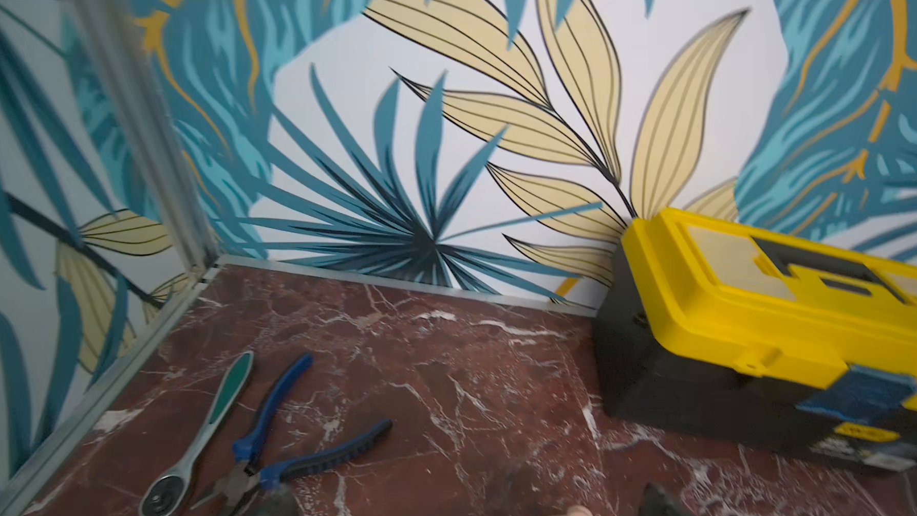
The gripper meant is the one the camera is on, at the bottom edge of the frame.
How far does the TCP still need to travel forward to reach the level of the toolbox at column 781, row 344? About 171 mm.
Is the toolbox at column 781, row 344 on the gripper's right or left side? Right.
